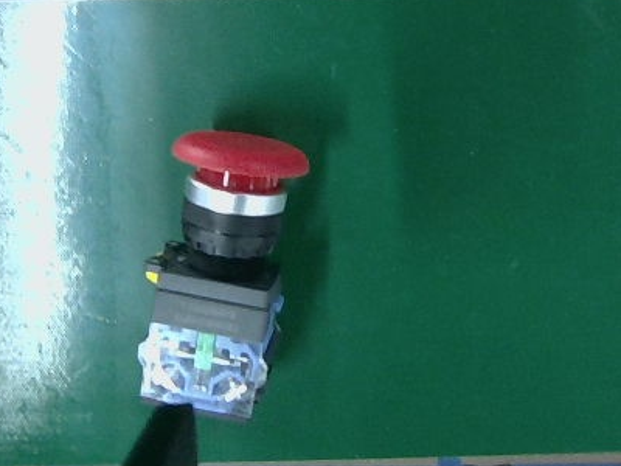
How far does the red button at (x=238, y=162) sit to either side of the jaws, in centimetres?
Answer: 4.5 to the left
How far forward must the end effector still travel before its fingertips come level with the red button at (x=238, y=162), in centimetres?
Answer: 4.9
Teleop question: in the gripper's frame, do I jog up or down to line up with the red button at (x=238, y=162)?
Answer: up
